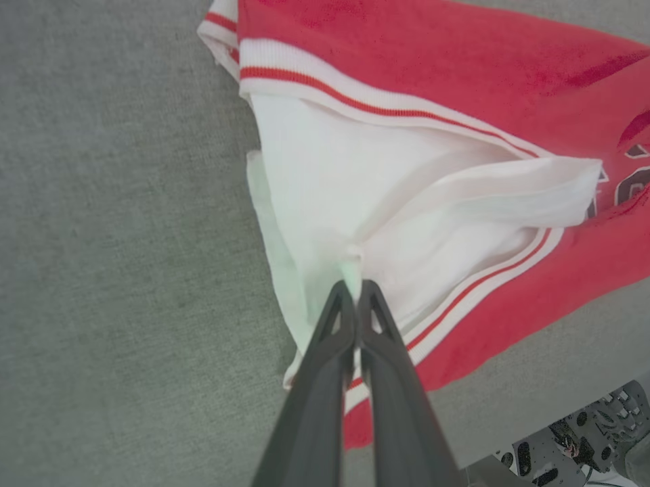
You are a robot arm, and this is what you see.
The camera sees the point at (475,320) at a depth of 17.4 cm.
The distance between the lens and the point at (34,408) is 15.6 cm.
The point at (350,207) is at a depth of 14.0 cm.
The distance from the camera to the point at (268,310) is 16.6 cm.
